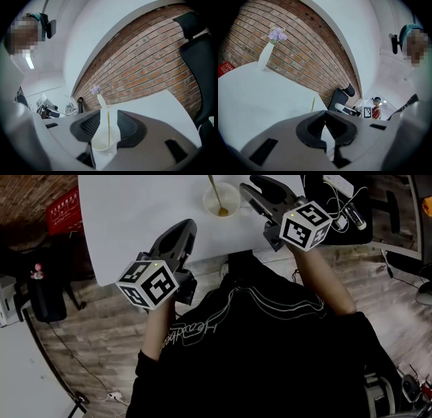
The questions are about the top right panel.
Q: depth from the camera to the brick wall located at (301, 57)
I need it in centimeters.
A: 43.1 cm
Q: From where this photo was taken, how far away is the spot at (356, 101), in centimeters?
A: 244.7 cm
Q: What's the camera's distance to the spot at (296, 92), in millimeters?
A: 410 mm
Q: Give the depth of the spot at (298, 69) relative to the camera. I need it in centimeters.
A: 47.5 cm
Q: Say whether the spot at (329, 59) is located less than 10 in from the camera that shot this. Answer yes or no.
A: no
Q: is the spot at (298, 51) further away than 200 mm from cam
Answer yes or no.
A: yes
